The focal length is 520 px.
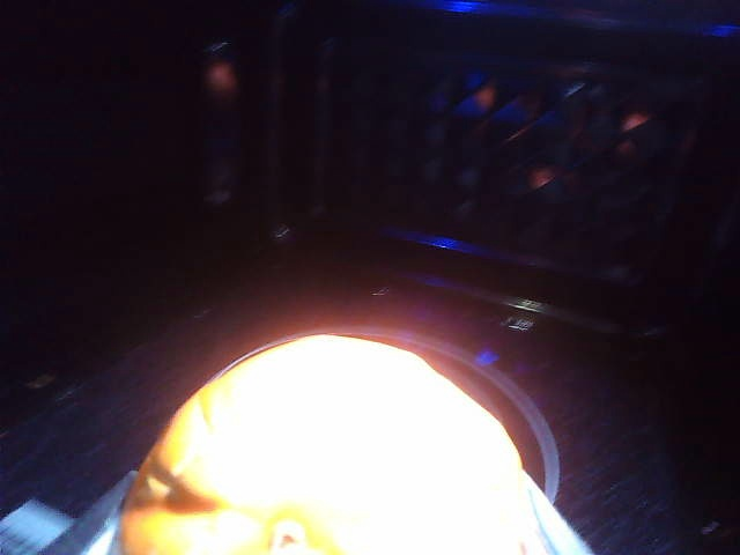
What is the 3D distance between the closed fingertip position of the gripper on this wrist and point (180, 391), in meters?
0.165

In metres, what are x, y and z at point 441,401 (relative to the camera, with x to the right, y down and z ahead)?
(0.011, 0.021, 0.088)

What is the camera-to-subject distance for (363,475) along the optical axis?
7.6 centimetres

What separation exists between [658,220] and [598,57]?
0.102 metres

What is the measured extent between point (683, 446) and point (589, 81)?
204 mm

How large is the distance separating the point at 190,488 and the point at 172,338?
0.215 metres

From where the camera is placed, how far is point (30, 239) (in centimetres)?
25.0

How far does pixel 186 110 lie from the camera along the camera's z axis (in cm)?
32.0

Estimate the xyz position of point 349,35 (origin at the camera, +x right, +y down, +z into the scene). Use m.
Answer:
(-0.018, -0.163, 0.358)

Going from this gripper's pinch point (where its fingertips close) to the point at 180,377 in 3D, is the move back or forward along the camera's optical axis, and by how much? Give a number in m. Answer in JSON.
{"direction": "forward", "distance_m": 0.152}

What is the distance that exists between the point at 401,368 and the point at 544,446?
0.158 metres

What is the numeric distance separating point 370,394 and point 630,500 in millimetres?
165

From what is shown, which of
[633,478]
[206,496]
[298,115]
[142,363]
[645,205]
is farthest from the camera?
[298,115]

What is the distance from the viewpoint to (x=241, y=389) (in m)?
0.087

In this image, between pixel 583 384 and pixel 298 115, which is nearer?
pixel 583 384

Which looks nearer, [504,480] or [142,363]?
[504,480]

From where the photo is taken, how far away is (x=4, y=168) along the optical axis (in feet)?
0.769

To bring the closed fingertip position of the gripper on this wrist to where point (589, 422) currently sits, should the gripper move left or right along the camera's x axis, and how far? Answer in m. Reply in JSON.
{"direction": "right", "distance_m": 0.105}

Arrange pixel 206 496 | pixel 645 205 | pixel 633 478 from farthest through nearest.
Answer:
pixel 645 205, pixel 633 478, pixel 206 496

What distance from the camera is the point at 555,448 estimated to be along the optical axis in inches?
8.78

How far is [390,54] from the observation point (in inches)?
13.80

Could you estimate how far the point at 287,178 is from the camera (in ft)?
1.307

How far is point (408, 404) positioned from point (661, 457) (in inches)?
7.34

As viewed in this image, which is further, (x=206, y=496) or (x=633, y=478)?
(x=633, y=478)

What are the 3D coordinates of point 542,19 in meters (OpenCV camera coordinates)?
(0.096, -0.149, 0.307)

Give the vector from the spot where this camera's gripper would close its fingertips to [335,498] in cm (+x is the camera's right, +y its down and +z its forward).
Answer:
(0.3, -0.6, -2.3)

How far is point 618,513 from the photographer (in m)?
0.195
